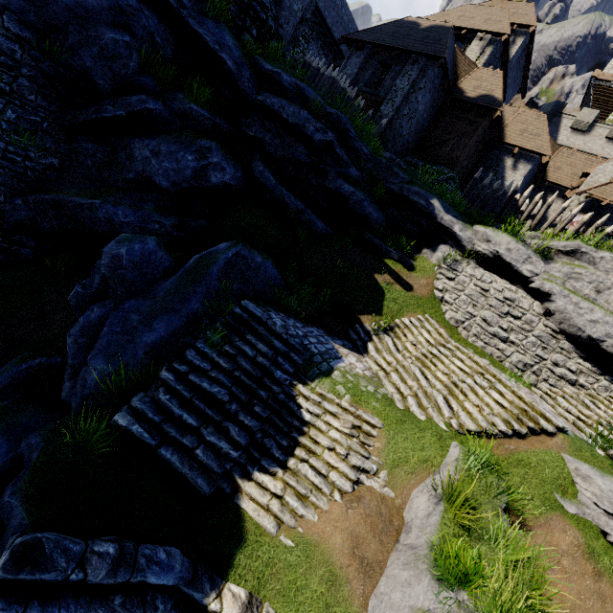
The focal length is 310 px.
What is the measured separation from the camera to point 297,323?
30.5 ft

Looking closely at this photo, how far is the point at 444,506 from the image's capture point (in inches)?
208

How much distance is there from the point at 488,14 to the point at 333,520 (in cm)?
3164

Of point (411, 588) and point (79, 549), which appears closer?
point (79, 549)

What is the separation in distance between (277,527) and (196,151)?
9.95 m

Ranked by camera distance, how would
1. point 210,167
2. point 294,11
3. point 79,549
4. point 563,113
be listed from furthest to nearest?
point 563,113 → point 294,11 → point 210,167 → point 79,549

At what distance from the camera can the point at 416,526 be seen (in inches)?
206

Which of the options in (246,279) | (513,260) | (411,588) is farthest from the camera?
(513,260)

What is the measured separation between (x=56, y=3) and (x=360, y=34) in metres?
16.9

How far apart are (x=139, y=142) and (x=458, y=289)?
12478mm

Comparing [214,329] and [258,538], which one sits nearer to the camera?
[258,538]

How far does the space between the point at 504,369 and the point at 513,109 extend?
1943cm

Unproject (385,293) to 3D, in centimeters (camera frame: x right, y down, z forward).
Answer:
(315, -52, 1221)

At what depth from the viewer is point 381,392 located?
8.00 meters

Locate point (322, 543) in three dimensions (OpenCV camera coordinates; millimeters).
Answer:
(257, 3849, 4977)

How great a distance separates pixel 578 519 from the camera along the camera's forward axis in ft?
18.3

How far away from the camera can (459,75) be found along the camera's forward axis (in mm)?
18906

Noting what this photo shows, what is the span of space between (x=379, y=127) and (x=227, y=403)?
49.2 ft

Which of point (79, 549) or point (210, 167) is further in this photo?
point (210, 167)

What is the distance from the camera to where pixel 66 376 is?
6848 millimetres

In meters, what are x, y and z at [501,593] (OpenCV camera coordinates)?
(2.50, 3.68, 3.93)

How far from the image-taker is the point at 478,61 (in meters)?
20.8

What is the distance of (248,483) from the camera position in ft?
18.6
